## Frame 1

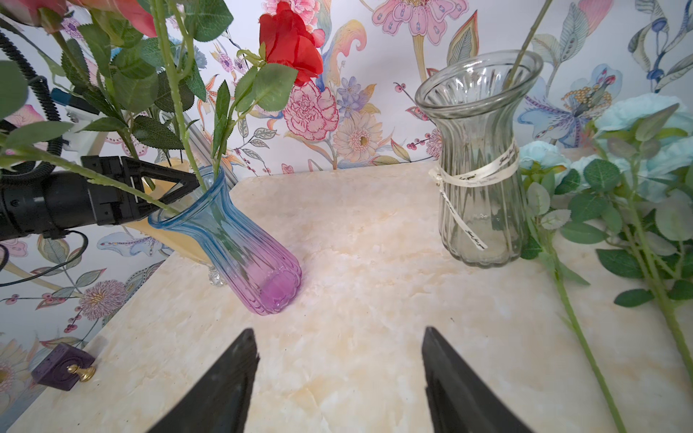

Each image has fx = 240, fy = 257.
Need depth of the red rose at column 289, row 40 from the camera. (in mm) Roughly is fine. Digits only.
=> 236
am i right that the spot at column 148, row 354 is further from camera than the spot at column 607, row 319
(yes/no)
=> Yes
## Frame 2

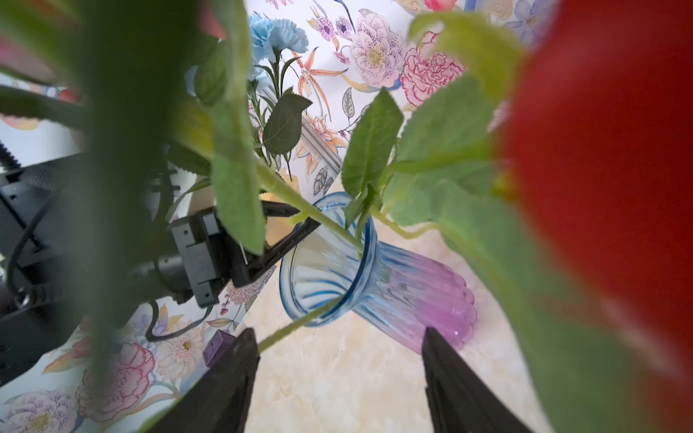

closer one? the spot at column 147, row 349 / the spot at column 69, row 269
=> spot at column 69, row 269
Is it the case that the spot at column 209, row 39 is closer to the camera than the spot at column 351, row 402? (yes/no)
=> Yes
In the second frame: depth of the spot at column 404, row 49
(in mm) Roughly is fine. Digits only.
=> 381
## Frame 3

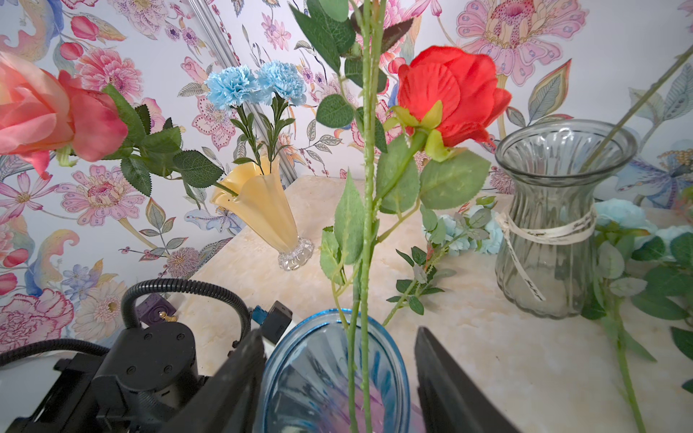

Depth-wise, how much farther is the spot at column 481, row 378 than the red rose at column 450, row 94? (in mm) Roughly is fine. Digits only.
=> 137
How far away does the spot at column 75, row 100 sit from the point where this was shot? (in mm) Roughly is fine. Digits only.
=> 191
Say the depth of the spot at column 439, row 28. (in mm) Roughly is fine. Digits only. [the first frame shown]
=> 363
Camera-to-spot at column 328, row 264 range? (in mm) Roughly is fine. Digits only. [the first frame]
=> 427
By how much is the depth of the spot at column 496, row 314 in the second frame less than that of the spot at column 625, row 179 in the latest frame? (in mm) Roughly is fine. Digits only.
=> 91
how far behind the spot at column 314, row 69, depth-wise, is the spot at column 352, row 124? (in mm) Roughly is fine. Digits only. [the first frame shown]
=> 274
